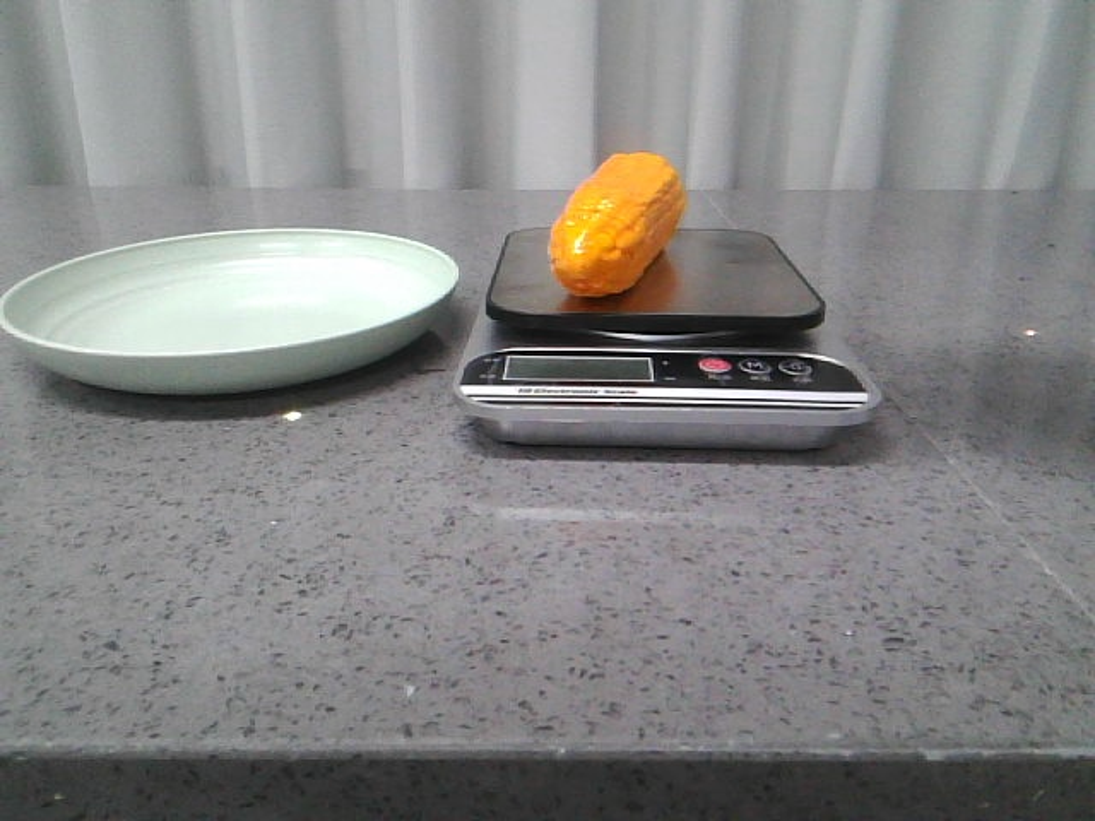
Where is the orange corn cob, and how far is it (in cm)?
(613, 228), 31.7 cm
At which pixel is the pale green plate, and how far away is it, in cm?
(142, 317), 42.5 cm
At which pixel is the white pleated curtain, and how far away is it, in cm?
(96, 94), 73.6 cm
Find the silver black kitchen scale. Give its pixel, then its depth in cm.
(550, 366), 32.2 cm
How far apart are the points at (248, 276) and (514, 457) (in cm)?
25.4
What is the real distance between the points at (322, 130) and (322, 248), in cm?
34.6
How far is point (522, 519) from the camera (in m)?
0.293
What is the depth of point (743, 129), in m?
0.787
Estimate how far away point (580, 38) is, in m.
0.713
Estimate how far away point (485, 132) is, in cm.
81.4
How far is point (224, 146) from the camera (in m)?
0.833
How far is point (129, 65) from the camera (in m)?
0.739
